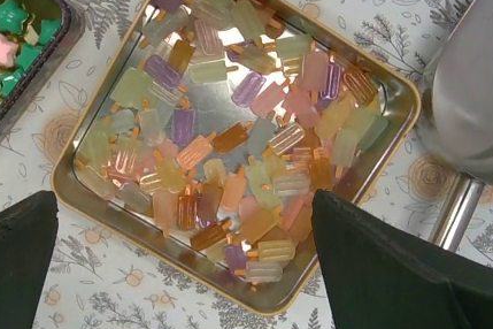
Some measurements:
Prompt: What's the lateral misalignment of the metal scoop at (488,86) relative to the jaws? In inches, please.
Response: Right 8.5 in

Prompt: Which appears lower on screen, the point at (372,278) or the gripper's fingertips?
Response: The point at (372,278)

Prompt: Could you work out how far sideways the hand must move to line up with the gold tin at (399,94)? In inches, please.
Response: Right 5.6 in

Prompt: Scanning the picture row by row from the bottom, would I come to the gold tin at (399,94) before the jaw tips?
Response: No

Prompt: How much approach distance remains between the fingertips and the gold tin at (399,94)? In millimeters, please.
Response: 138 mm

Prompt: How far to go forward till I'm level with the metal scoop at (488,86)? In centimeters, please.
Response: 15.8 cm

